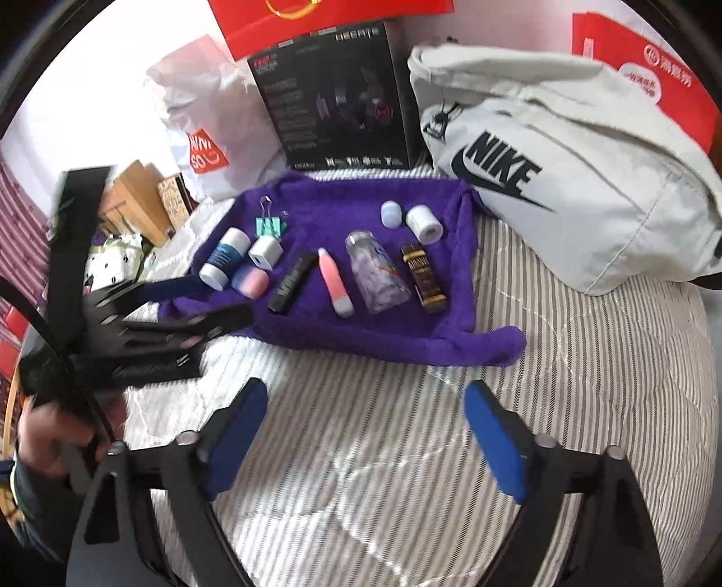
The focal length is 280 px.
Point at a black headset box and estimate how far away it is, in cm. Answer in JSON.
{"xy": [337, 94], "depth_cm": 29.4}
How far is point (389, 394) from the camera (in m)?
0.214
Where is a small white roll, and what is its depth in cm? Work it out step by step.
Location: (424, 225)
Edge pixels: (412, 208), (436, 242)
Size in pixels = √((436 − 412)² + (242 − 208)²) = 42 px
Real size ≈ 4.3 cm
Depth = focal length × real size / size in pixels = 280 × 4.3 / 42 = 28.7 cm
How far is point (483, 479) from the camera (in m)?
0.159
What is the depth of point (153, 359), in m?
0.104
